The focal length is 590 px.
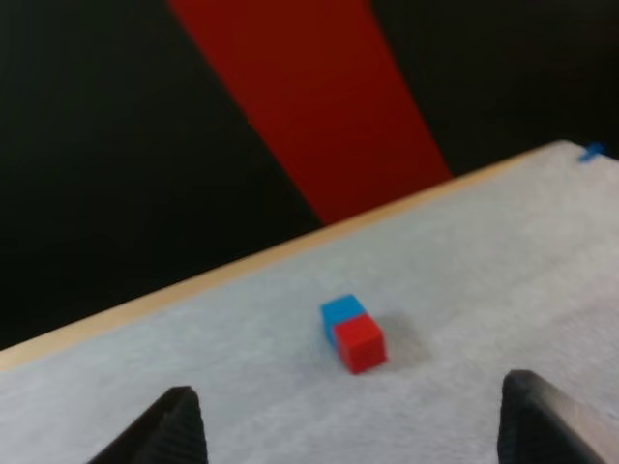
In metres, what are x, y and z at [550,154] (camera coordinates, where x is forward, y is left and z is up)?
(0.943, -0.363, 0.141)

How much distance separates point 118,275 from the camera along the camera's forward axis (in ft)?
3.612

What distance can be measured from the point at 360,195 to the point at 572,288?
2.049ft

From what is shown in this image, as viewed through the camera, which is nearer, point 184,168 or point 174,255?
point 184,168

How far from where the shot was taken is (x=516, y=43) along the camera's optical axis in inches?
47.22

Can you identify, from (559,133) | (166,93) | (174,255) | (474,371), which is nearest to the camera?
(474,371)

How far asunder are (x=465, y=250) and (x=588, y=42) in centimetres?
78.1

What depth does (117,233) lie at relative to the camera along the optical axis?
41.87 inches

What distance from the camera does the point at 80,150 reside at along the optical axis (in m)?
0.975

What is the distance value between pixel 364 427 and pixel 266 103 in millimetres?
685

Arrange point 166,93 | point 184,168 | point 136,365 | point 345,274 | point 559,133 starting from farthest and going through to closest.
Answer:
point 559,133 > point 184,168 > point 166,93 > point 345,274 > point 136,365

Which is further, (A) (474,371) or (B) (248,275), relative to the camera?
(B) (248,275)

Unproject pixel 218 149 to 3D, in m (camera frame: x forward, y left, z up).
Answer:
(1.064, 0.187, 0.168)

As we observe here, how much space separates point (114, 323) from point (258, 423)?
28.5 cm

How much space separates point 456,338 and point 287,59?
2.067 ft

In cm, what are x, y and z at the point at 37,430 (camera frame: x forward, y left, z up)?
(60.9, 29.2, -19.3)

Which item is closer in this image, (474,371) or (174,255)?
(474,371)

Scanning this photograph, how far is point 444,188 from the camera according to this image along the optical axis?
0.904 m

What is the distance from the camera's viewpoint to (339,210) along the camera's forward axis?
1226 millimetres

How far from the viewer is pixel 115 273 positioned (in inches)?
43.16

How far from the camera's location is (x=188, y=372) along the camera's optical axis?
2.114ft

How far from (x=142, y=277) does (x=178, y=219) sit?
134 millimetres

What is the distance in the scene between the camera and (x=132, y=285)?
3.676ft
